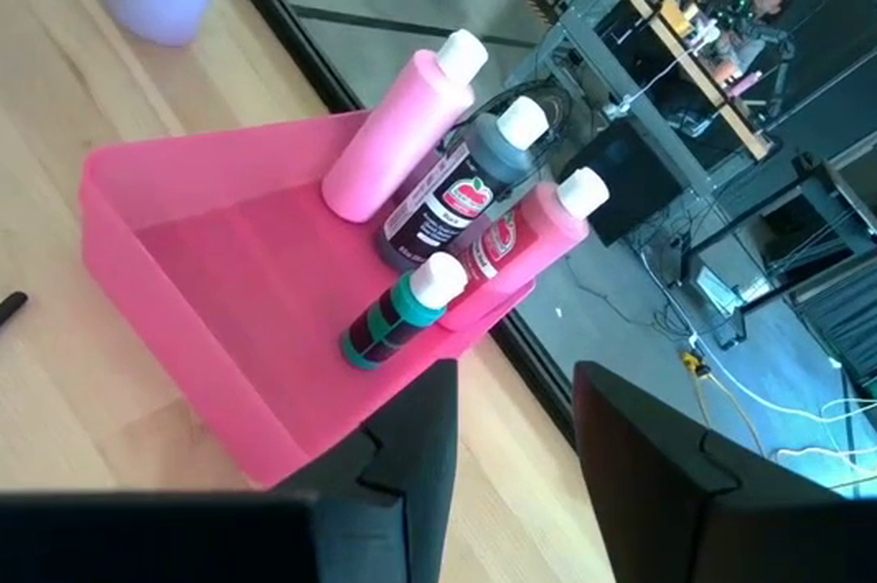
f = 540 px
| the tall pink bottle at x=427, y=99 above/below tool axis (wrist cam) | 2.0 in up |
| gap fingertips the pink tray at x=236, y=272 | 11.0 in |
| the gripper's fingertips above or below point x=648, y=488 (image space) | above |
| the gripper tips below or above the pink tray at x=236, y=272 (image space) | below |
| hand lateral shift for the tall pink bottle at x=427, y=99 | 1.5 in to the left |
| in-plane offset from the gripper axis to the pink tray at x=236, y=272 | 6.3 in to the left, 2.0 in down |
